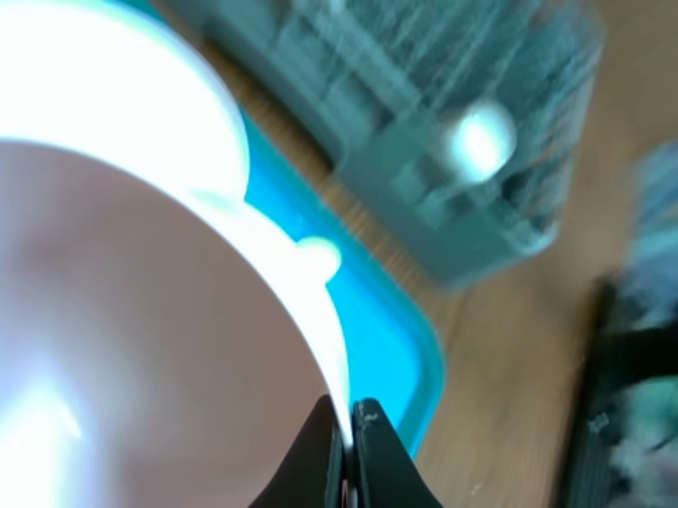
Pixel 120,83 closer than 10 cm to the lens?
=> No
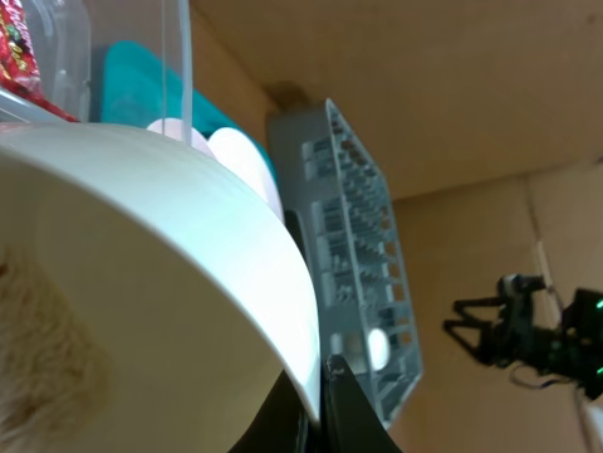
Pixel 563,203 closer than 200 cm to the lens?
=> Yes
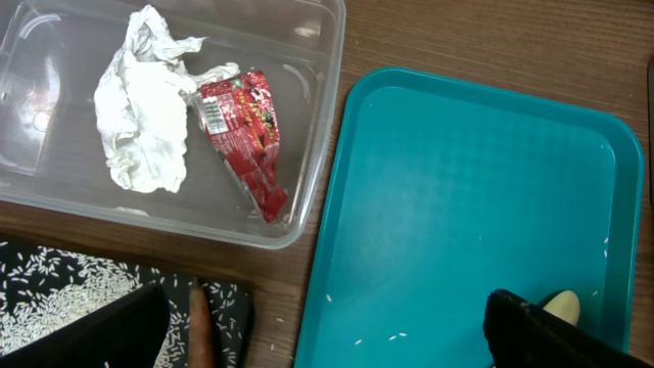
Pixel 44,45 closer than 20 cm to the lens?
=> No
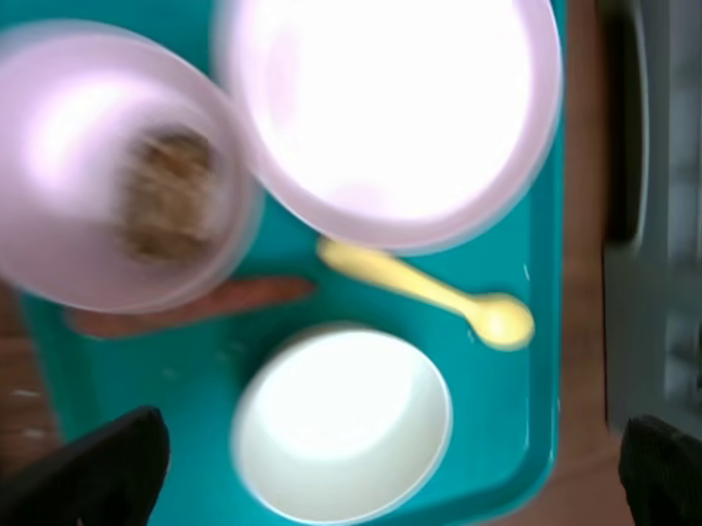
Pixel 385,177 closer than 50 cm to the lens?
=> Yes
